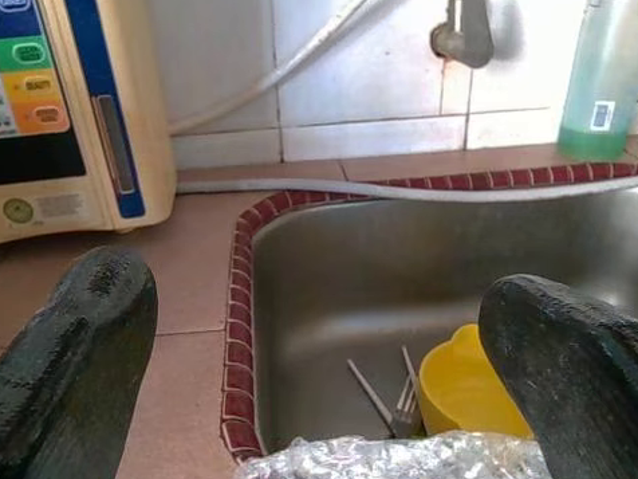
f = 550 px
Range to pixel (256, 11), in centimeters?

48.8

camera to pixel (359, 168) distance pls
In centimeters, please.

53.7

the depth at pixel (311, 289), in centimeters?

50.1

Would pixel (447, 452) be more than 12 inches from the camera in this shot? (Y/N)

N.

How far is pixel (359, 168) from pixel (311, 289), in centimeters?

13.0

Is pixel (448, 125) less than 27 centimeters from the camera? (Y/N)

N.

